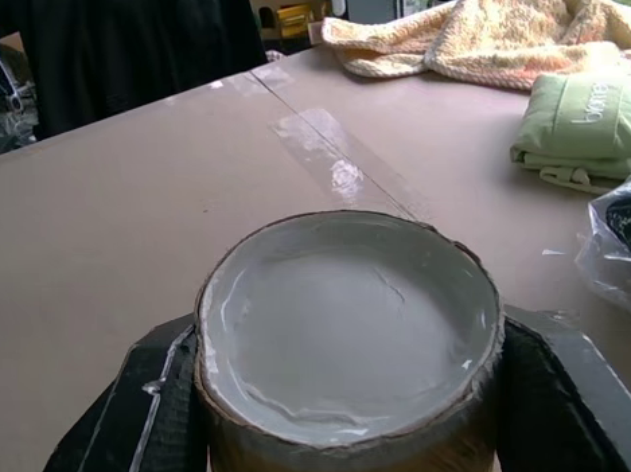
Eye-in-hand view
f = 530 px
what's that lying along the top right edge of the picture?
a crumpled, peach and cream towel-like cloth
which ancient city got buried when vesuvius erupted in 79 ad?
pompeii was buried by that eruption.
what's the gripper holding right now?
it's holding a round, cup-like container with a pale grey inside.
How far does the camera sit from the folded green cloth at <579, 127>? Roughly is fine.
14 inches.
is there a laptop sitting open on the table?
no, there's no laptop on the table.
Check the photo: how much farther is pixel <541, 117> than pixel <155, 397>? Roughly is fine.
13 inches.
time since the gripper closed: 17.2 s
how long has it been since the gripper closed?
17.2 seconds
